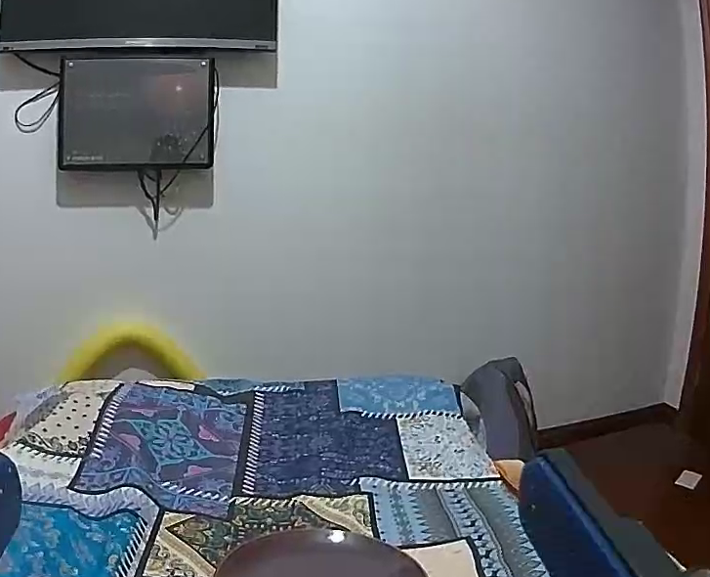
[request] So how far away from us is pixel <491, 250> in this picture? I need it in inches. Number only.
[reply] 73.1
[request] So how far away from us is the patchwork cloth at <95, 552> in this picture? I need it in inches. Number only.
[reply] 19.7
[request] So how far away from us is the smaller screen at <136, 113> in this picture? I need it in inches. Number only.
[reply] 53.3
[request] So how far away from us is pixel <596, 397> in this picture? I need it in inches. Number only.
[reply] 85.2
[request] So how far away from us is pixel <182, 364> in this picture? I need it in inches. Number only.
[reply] 61.6
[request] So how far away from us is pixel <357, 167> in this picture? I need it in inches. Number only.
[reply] 65.2
